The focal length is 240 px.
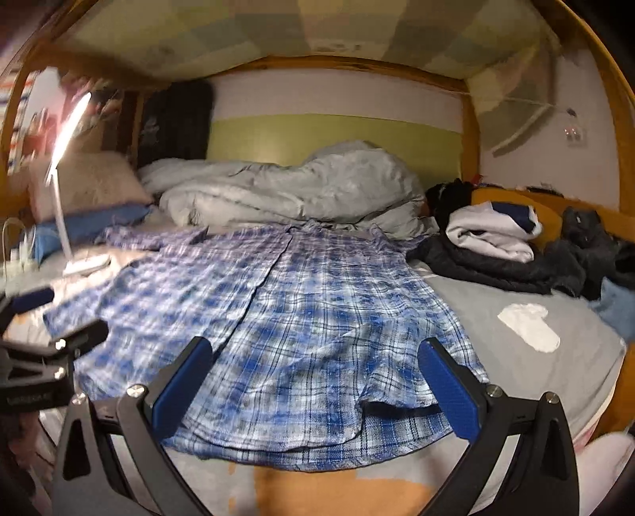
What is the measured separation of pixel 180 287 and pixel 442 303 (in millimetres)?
423

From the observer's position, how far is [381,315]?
0.314 metres

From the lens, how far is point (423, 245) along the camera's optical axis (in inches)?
18.68

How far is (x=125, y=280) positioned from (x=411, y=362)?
1.578 ft

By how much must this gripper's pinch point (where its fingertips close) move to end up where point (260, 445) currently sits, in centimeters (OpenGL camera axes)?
(-4.2, -9.8, -1.5)

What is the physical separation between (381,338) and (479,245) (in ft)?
1.037

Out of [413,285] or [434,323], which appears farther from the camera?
[413,285]

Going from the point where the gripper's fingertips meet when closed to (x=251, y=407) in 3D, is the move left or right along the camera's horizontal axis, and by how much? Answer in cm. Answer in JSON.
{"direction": "left", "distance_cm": 5.6}

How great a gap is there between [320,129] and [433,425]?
4.367 feet

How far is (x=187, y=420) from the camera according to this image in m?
0.155

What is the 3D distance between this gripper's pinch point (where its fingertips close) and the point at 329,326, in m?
0.173

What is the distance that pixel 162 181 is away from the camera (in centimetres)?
98.8

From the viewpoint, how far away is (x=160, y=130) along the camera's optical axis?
3.618ft

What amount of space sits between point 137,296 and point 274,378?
28.5 cm

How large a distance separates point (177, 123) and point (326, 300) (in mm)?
1461

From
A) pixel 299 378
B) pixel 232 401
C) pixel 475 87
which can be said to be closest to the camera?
pixel 232 401

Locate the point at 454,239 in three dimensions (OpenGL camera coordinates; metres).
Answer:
(0.282, 0.057, -0.433)

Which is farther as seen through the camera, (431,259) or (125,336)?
(431,259)

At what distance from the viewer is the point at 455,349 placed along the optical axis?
232mm

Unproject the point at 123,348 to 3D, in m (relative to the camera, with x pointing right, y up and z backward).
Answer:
(-0.231, -0.097, -0.213)

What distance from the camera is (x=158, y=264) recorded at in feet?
1.482

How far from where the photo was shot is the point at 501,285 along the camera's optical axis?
14.59 inches

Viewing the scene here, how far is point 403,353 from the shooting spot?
9.38 inches

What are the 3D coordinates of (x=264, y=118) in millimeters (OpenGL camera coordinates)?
(-280, 835, -1152)

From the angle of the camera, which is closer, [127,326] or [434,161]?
[127,326]

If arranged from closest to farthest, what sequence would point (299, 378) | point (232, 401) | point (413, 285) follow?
point (232, 401) < point (299, 378) < point (413, 285)

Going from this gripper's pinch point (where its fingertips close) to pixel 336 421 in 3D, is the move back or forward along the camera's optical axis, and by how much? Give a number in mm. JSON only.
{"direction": "forward", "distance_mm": 44}
